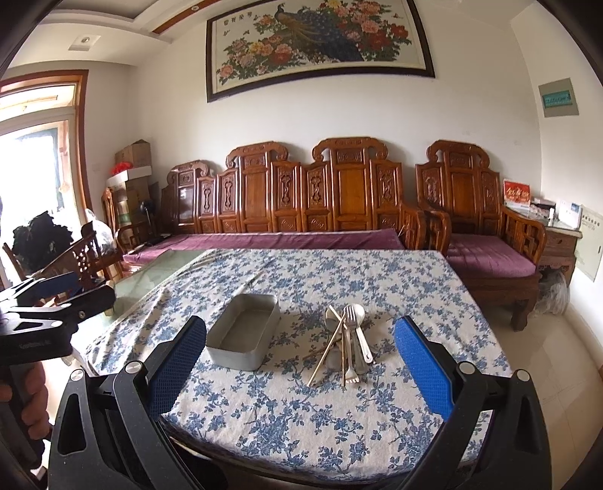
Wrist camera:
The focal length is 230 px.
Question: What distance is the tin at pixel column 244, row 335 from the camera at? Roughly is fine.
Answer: about 51 centimetres

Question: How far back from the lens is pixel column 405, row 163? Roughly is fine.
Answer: about 139 centimetres

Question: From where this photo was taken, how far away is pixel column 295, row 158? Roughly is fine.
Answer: about 159 centimetres

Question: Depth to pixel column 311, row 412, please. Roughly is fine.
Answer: about 32 centimetres

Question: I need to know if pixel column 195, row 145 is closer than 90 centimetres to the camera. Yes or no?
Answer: no

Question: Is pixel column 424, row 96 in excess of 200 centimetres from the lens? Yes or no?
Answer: no

